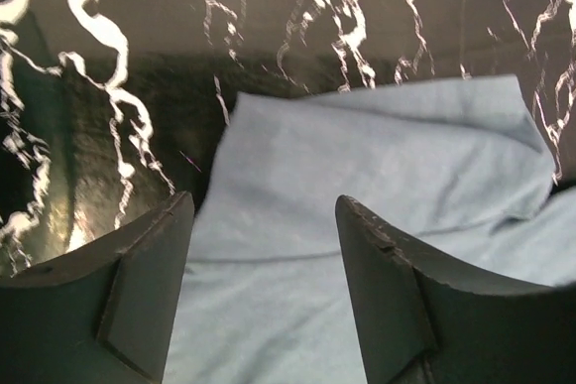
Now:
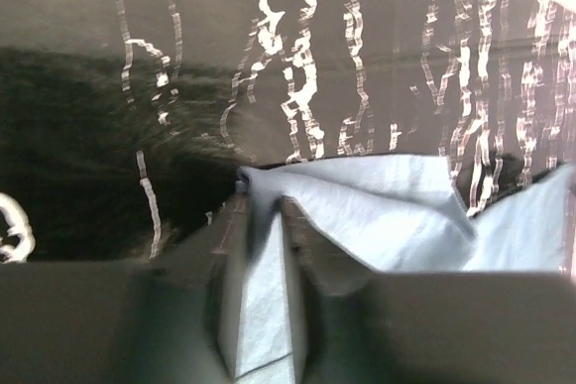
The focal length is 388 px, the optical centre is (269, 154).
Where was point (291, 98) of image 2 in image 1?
[342, 41]
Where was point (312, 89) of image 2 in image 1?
[361, 36]
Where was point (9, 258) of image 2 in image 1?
[139, 135]
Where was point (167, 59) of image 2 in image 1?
[233, 13]
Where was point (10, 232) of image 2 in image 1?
[140, 120]
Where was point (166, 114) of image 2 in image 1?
[234, 52]
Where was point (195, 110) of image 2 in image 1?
[257, 50]
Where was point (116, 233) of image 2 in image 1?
[201, 130]
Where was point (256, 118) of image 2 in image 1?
[308, 57]
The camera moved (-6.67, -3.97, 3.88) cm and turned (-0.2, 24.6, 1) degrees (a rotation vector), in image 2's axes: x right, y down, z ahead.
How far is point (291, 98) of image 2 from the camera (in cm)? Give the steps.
Same point in image 1: (342, 41)
Lens distortion: small
With the camera's turn undone = (342, 41) rotated by (0.2, -24.6, -1) degrees = (171, 38)
Disparity in x = 171 − 291 = -120 px
Pixels from centre = 171 − 269 = -98 px
Depth = (focal length × move right − pixels from centre × move ahead) ÷ disparity = (388 × (-6.67) − (-98) × 3.88) ÷ (-120) = (-2587.96 − (-380.24)) ÷ (-120) = -2207.72 ÷ (-120) = 18.4 cm
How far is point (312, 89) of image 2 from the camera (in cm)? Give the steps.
Same point in image 1: (361, 36)
Lens distortion: small
With the camera's turn undone = (361, 36) rotated by (0.2, -24.6, -1) degrees = (190, 35)
Disparity in x = 190 − 312 = -122 px
Pixels from centre = 190 − 269 = -79 px
Depth = (focal length × move right − pixels from centre × move ahead) ÷ disparity = (388 × (-6.67) − (-79) × 3.88) ÷ (-122) = (-2587.96 − (-306.52)) ÷ (-122) = -2281.44 ÷ (-122) = 18.7 cm
